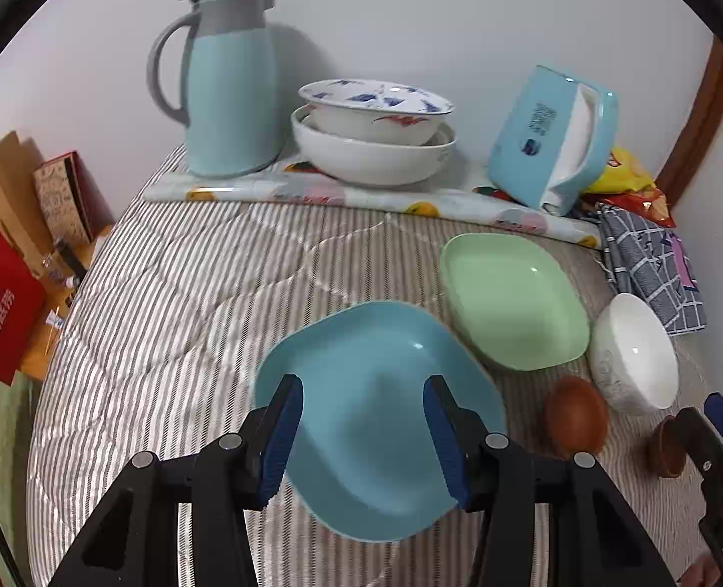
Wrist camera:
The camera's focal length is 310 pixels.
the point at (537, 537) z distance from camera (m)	0.15
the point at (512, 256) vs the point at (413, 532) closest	point at (413, 532)
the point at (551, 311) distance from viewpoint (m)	0.27
